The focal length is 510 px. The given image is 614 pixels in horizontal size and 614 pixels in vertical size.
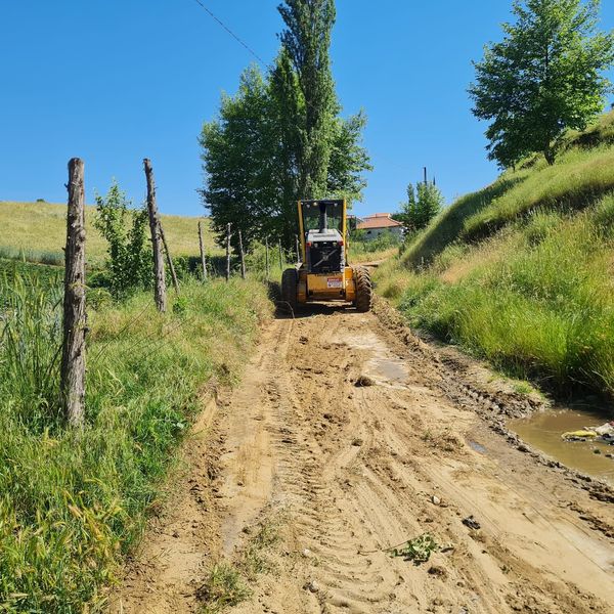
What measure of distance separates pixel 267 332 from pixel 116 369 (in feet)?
21.0

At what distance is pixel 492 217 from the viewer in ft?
54.9

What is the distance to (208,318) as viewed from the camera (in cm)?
912

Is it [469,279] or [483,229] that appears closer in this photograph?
[469,279]

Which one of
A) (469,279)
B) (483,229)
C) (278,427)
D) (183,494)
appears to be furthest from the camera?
(483,229)

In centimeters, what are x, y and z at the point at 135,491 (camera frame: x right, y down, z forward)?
(-119, 129, 356)

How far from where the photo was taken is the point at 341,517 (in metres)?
3.83

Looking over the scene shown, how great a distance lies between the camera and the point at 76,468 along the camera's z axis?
3312 mm

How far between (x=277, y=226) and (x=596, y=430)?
2749cm

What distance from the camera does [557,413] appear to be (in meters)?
5.85

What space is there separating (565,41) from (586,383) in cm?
1665

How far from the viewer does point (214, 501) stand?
405 centimetres

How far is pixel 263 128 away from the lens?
3022 cm

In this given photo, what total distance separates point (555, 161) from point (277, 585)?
20.8 meters

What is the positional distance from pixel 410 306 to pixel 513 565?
34.3ft

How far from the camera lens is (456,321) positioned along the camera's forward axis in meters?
9.48

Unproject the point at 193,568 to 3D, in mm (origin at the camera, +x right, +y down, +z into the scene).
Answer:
(-713, 1649, 3221)

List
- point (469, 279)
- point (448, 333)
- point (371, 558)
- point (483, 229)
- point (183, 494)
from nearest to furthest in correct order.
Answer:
point (371, 558) < point (183, 494) < point (448, 333) < point (469, 279) < point (483, 229)

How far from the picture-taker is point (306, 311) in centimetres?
1459

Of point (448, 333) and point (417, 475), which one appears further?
point (448, 333)

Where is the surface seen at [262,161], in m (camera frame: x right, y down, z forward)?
(-2.61, -8.55, 29.92)

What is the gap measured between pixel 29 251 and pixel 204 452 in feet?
116
